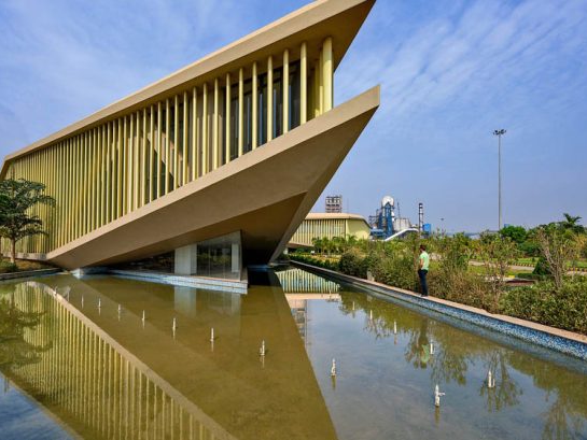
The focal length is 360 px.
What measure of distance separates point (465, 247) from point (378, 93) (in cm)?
623

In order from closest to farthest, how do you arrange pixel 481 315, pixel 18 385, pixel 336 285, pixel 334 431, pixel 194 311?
1. pixel 334 431
2. pixel 18 385
3. pixel 481 315
4. pixel 194 311
5. pixel 336 285

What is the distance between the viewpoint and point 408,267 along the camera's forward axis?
13016 millimetres

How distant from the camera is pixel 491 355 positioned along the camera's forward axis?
6449 mm

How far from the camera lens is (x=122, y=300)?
11735 mm

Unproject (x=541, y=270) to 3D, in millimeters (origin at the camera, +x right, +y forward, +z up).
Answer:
(10720, 15312, -2185)

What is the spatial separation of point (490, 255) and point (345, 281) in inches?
329

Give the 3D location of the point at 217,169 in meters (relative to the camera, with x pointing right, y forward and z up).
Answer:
(-2.41, 11.50, 1.60)

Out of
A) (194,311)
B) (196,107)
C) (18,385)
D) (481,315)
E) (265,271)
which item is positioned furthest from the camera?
(265,271)

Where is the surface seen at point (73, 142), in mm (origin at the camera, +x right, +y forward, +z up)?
(-10713, 17959, 3792)

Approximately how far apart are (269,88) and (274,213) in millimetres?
4568

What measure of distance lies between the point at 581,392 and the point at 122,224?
14432 millimetres

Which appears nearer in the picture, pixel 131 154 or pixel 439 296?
pixel 439 296

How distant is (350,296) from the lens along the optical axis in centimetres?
1326

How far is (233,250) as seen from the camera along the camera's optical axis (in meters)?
16.7

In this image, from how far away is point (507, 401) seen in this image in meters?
4.57

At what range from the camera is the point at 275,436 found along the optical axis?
3.66 m

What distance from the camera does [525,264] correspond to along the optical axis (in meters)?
25.0

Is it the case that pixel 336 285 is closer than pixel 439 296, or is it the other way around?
pixel 439 296

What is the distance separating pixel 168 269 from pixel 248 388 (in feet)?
49.9

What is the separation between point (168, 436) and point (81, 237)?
15.4 metres

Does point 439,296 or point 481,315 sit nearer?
point 481,315

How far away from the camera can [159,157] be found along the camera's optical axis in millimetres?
13895
